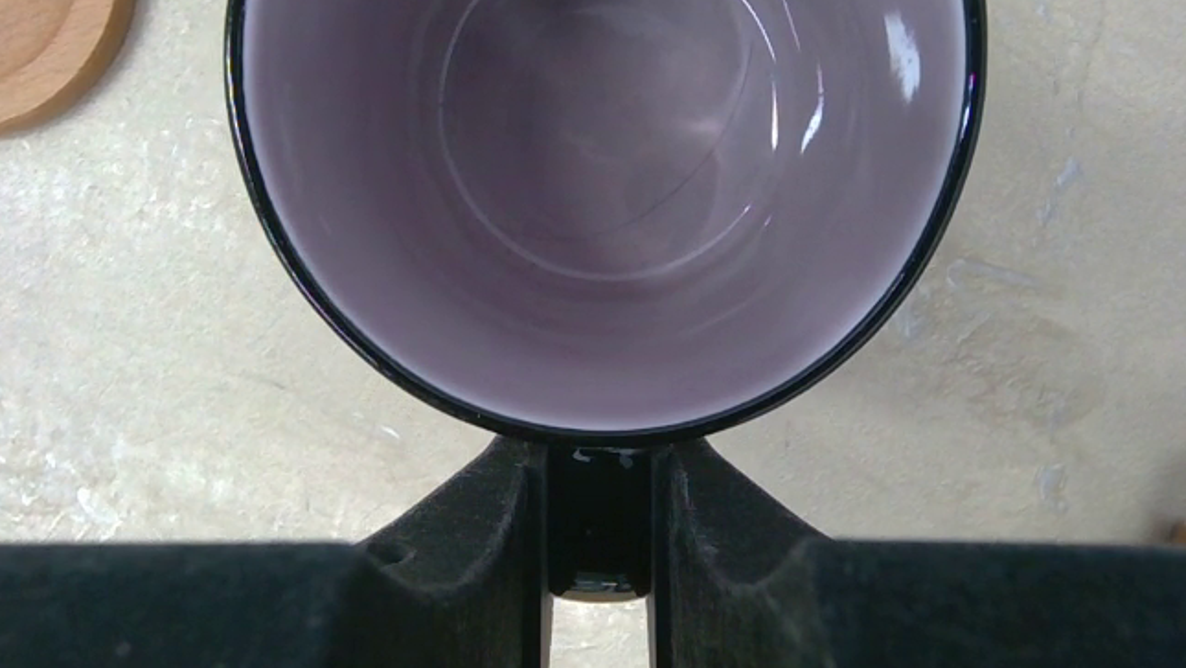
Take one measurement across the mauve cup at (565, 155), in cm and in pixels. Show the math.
Real span ≈ 8.8 cm
Opposite edges: (241, 155), (969, 155)
Span in the image = 969 - 241 = 728 px
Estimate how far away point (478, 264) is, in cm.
13.4
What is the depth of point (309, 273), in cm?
9.6
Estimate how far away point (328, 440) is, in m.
0.212
